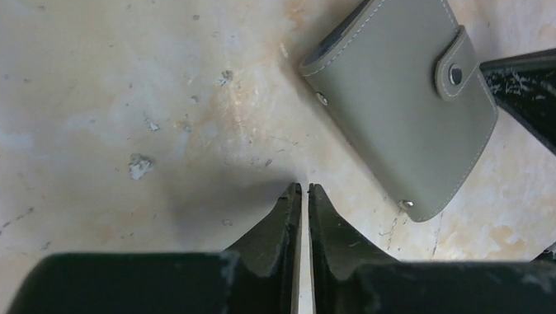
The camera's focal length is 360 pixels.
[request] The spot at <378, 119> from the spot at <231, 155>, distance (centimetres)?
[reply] Roughly 6.2 cm.
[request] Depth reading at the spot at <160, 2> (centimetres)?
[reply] I'd estimate 11.9 cm.
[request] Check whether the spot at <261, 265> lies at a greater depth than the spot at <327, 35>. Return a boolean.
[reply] false
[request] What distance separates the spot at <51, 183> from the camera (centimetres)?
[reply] Around 11.3 cm.
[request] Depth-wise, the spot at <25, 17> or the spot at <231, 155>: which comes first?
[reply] The spot at <25, 17> is closer.
